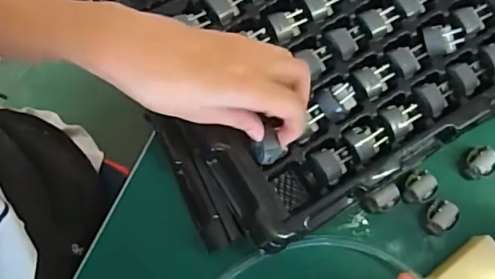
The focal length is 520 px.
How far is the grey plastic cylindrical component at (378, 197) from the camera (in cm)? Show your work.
Edges: (362, 209), (399, 192)
Real size ≈ 3.3 cm
Size in the image = √((399 - 362)² + (209 - 192)²) = 41 px
Distance = focal length · real size / size in the image = 520 · 3.3 / 41 = 41.9 cm
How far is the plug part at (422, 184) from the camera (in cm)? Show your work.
Edges: (404, 186), (438, 186)
Real size ≈ 2.7 cm
Size in the image = 438 - 404 = 34 px
Distance = focal length · real size / size in the image = 520 · 2.7 / 34 = 41.3 cm
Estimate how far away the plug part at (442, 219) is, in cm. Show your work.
Edges: (439, 199), (439, 235)
Real size ≈ 2.9 cm
Size in the image = 235 - 199 = 36 px
Distance = focal length · real size / size in the image = 520 · 2.9 / 36 = 41.9 cm
